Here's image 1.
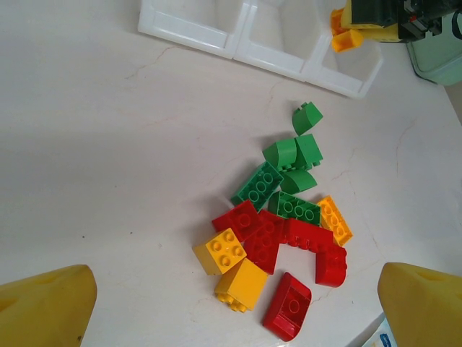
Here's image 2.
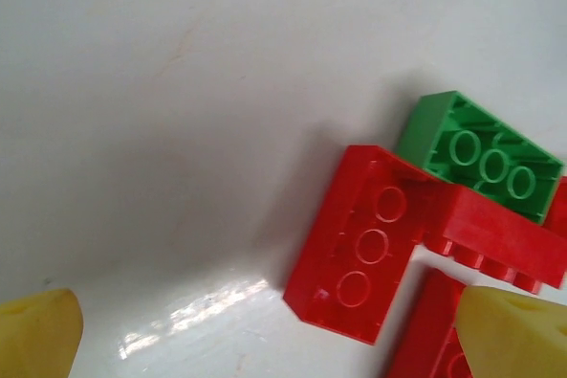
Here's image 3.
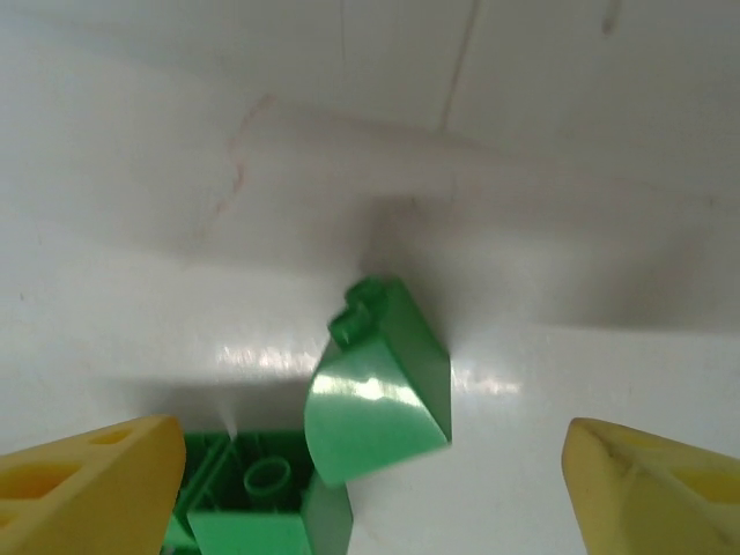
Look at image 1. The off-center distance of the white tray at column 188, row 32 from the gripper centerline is 6 cm left.
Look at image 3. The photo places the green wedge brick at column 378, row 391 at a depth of 9 cm.
